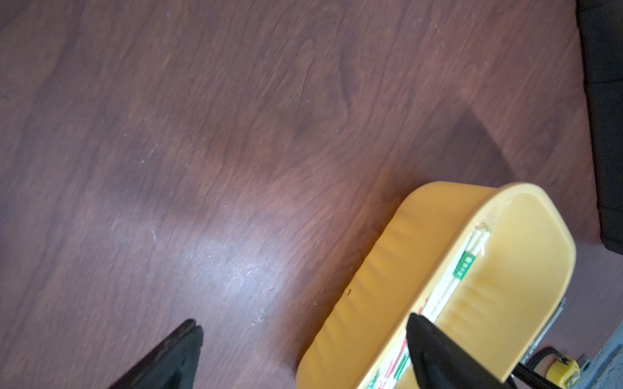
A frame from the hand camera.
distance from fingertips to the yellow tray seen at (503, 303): 25.8 cm
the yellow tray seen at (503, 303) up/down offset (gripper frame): 11.3 cm down
